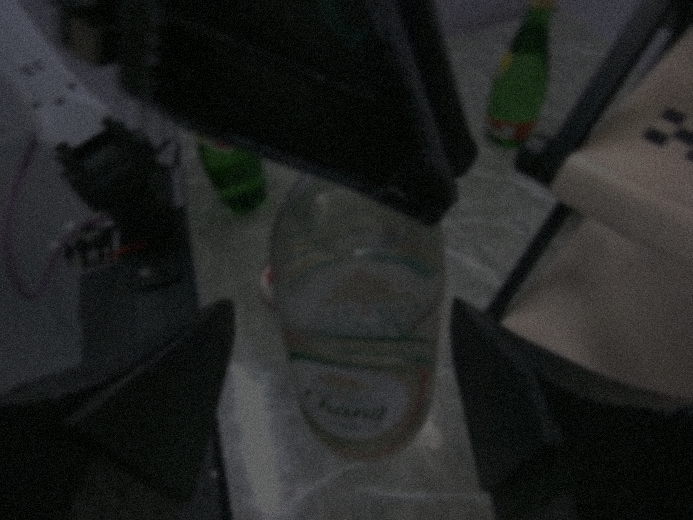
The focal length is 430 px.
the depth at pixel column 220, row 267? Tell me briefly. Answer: Roughly 49.1 centimetres.
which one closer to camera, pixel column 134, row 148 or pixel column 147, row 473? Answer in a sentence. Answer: It looks like pixel column 147, row 473 is nearer.
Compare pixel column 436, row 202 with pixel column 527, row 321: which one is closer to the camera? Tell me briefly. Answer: Going with pixel column 436, row 202.
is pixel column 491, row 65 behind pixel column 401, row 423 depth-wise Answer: yep
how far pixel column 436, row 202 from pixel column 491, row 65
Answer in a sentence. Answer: It comes to 66.3 centimetres.
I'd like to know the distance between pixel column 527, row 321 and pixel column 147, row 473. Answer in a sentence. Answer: That's roughly 37.1 centimetres.
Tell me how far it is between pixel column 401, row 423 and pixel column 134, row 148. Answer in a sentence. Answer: It comes to 38.9 centimetres.
